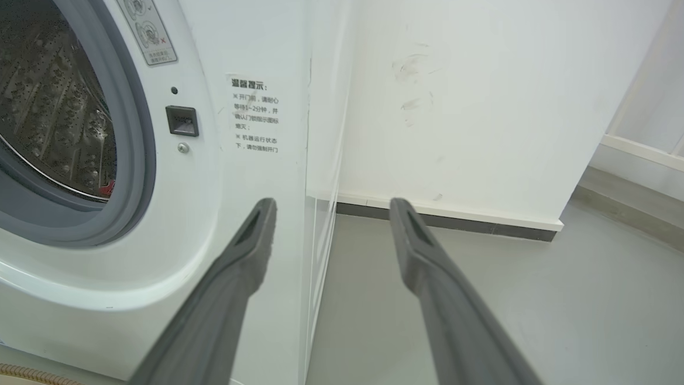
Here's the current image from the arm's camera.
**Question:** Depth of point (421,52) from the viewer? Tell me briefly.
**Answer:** That's 70 cm.

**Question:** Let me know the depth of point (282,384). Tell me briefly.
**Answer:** I'd say 37 cm.

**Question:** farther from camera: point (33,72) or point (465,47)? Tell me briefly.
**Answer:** That's point (465,47).

